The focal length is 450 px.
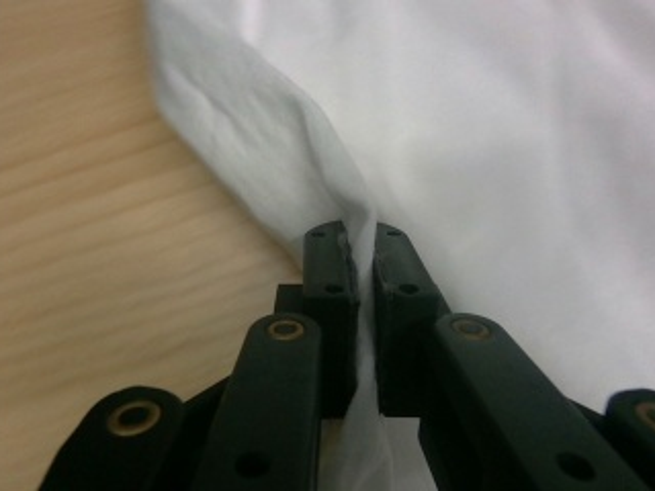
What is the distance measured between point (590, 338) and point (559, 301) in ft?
0.03

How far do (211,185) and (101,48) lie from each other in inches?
3.21

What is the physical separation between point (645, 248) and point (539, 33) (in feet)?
0.27

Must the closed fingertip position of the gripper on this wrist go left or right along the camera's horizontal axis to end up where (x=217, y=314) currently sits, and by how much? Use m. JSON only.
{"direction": "left", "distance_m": 0.035}

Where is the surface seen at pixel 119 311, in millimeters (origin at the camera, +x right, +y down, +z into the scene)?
(-58, 19, 122)

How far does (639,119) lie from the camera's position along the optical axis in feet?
0.46

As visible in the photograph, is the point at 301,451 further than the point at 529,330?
No

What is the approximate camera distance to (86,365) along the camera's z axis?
4.61 inches

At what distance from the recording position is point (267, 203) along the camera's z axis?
0.12 meters

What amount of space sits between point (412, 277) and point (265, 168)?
0.06 meters

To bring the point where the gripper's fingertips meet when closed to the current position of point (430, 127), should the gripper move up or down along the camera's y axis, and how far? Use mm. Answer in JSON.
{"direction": "up", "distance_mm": 43}

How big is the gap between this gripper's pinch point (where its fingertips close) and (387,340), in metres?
0.04

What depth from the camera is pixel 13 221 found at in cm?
13.6

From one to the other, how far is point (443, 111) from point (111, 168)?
4.15 inches

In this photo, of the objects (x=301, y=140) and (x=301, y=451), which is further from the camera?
(x=301, y=140)

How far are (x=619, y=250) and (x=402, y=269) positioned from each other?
0.07m

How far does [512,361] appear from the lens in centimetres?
6.6

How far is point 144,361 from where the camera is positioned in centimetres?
11.6

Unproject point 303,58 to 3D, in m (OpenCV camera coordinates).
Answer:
(-0.008, -0.062, 0.147)

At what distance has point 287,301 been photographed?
0.09 metres

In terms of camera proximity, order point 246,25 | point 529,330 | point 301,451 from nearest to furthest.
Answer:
point 301,451
point 529,330
point 246,25

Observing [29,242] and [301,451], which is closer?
[301,451]

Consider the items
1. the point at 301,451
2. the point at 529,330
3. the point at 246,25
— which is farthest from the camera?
the point at 246,25

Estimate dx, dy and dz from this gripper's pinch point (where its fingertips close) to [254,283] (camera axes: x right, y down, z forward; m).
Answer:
(-0.025, 0.003, 0.008)

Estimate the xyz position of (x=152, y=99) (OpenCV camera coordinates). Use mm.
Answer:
(-58, -49, 145)

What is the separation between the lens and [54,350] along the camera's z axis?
11.9 cm

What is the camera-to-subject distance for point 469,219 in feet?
0.40
